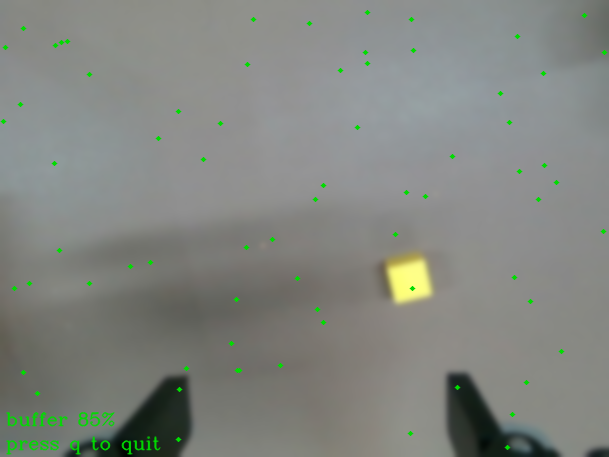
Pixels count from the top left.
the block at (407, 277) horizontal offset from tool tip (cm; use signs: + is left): -9.1
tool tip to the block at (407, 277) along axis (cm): 38.9
